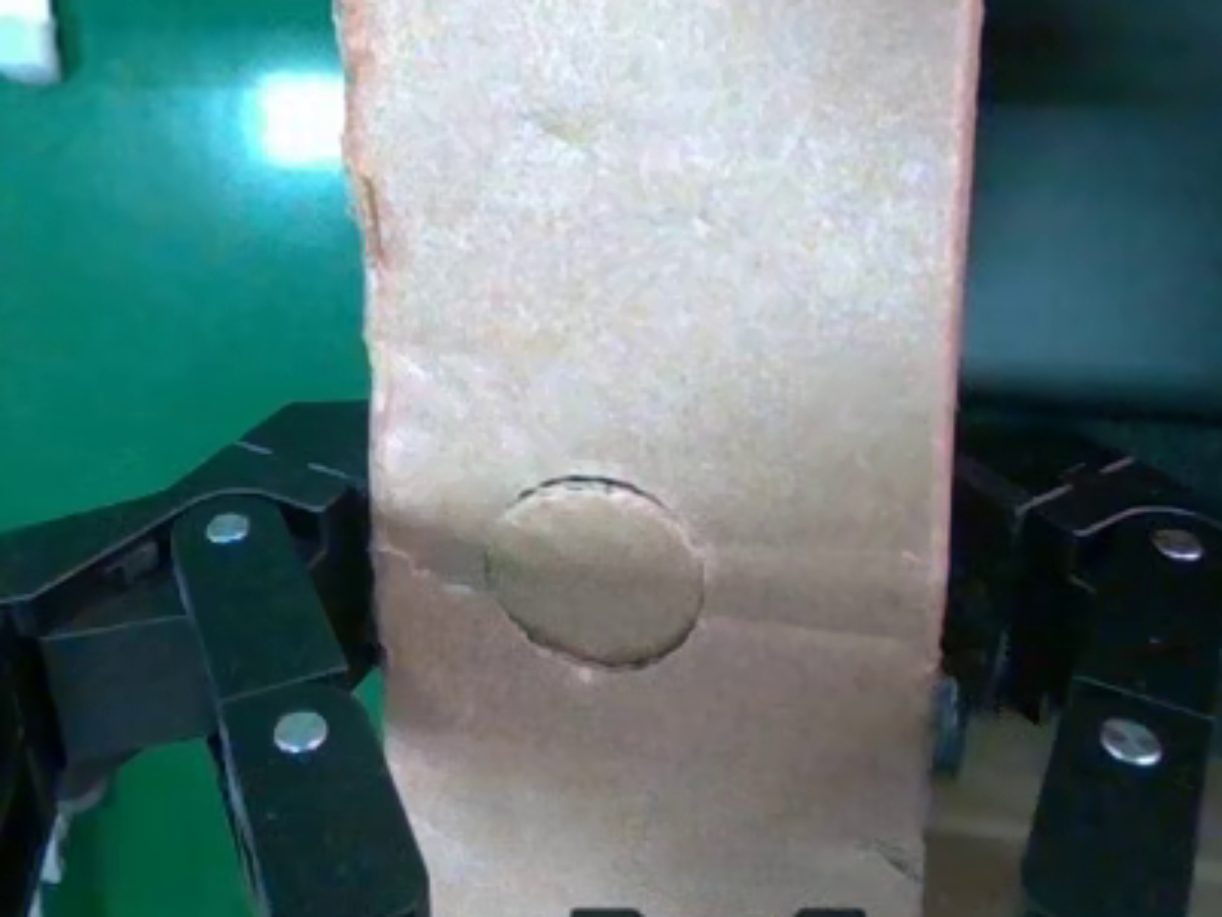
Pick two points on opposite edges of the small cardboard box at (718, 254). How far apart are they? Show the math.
Real size ≈ 5.3 cm
Endpoints: (367, 254), (964, 254)
Size in the image = 964 − 367 = 597 px
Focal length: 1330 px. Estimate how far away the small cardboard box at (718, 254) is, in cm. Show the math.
Depth = focal length × real size ÷ size in the image = 1330 × 5.3 ÷ 597 = 11.8 cm
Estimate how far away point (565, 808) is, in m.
0.13
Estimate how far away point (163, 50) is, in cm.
145.2
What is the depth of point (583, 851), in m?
0.14
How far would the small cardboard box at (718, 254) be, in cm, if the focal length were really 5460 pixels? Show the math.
Depth = focal length × real size ÷ size in the image = 5460 × 5.3 ÷ 597 = 48.5 cm
